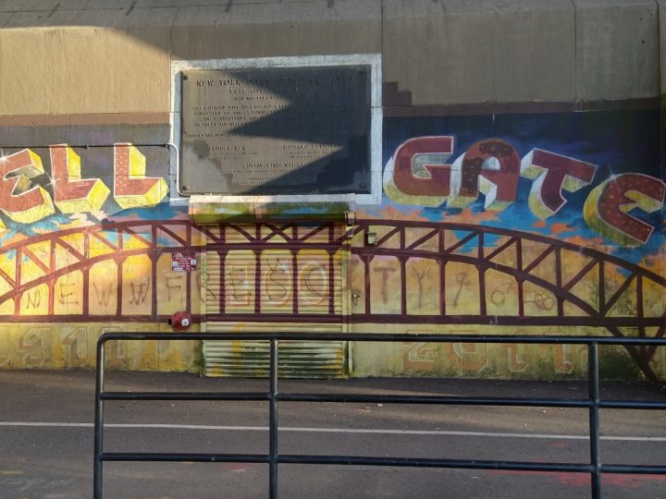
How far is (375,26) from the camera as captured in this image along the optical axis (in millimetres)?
10633

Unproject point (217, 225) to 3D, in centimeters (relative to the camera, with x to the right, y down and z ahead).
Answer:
(-175, -36, 1065)

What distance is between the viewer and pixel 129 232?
1077 cm

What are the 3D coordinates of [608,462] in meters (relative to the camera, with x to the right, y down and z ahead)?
(2.42, 1.88, 6.35)

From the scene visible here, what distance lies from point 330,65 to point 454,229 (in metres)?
3.09

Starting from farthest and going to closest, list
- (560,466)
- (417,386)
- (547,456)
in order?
(417,386) → (547,456) → (560,466)

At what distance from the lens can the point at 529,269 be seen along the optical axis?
10.3 m

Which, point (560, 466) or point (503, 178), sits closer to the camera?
point (560, 466)

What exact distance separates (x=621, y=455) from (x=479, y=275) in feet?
13.6

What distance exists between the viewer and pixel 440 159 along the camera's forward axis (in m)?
10.5

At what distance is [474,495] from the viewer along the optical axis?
17.1 ft

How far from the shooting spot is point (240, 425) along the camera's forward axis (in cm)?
746

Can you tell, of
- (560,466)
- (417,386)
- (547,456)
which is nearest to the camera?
(560,466)

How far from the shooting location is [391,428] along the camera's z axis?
7494 mm

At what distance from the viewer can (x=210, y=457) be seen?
13.6 ft

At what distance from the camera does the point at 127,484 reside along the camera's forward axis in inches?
209

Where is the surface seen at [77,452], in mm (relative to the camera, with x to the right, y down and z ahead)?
(-2306, 1829, 6298)

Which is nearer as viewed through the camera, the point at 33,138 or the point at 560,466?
the point at 560,466

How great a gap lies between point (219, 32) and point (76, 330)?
16.7ft

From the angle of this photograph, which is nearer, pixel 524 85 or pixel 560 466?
pixel 560 466

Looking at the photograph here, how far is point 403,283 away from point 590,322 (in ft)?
8.85

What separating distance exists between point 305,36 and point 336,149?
180 cm

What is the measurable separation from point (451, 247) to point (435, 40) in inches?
122
